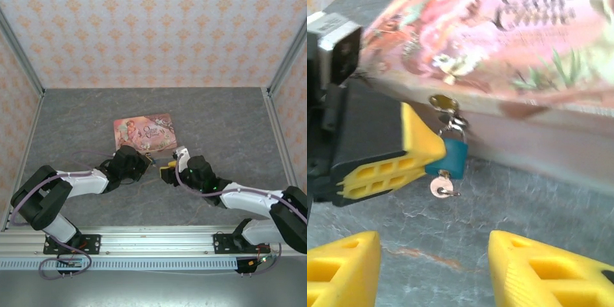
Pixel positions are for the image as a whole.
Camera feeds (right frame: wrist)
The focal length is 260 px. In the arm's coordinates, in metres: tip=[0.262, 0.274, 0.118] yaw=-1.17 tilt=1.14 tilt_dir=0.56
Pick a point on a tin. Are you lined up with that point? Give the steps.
Tin: pixel (563, 62)
Where the gripper would land if it went straight down: (485, 288)
Offset right in the picture: about 0.072 m
Offset up in the picture: about 0.095 m
Picture right, in the arm's axes = (cos(yaw), sin(yaw)) = (cos(-1.17), sin(-1.17)) = (0.390, -0.921)
Picture up, in the arm's axes = (-sin(yaw), cos(yaw)) = (0.921, 0.390)
Move = offset right * picture right + offset up * picture up = 0.072 * (0.390, -0.921) + 0.095 * (0.921, 0.390) = (0.116, -0.029) m
Target = tip + move = (0.262, 0.274) + (0.116, -0.029) = (0.378, 0.245) m
Length of the move = sqrt(0.116^2 + (-0.029)^2) = 0.120 m
Lined up (within 0.02 m)? 0.120 >= 0.02, so no
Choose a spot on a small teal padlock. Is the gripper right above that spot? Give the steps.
Small teal padlock: pixel (452, 156)
Where the gripper would land if it went straight down: (485, 288)
Offset right in the picture: about -0.002 m
Offset up in the picture: about 0.065 m
Picture right, in the arm's axes = (cos(yaw), sin(yaw)) = (cos(-1.17), sin(-1.17)) = (0.390, -0.921)
Picture up, in the arm's axes = (-sin(yaw), cos(yaw)) = (0.921, 0.390)
Move = offset right * picture right + offset up * picture up = -0.002 * (0.390, -0.921) + 0.065 * (0.921, 0.390) = (0.059, 0.027) m
Target = tip + move = (0.262, 0.274) + (0.059, 0.027) = (0.321, 0.301) m
Length of the move = sqrt(0.059^2 + 0.027^2) = 0.065 m
Lined up (within 0.02 m)? 0.065 >= 0.02, so no
